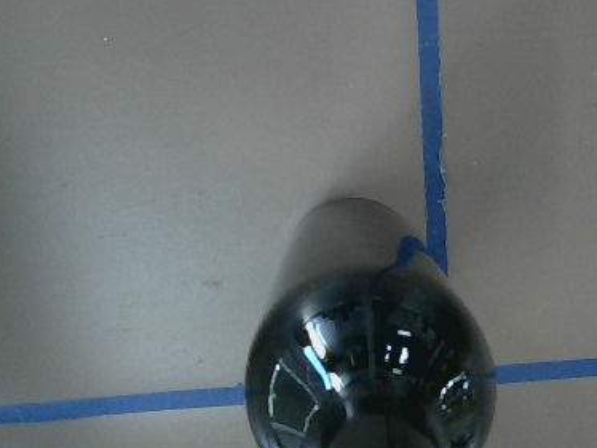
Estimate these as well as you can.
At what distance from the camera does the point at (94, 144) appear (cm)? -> Approximately 34.9 cm.
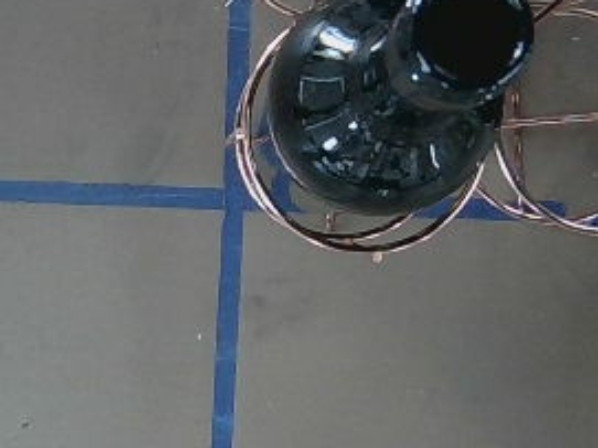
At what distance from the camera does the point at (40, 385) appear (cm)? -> Approximately 46.3 cm.
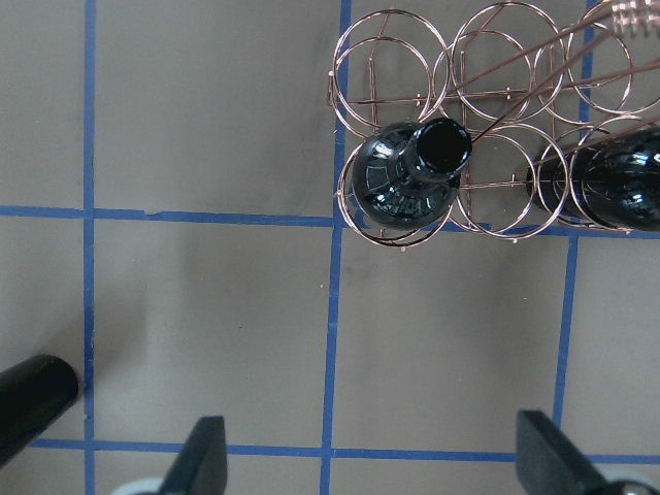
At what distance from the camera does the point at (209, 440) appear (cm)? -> Approximately 12.8 cm.
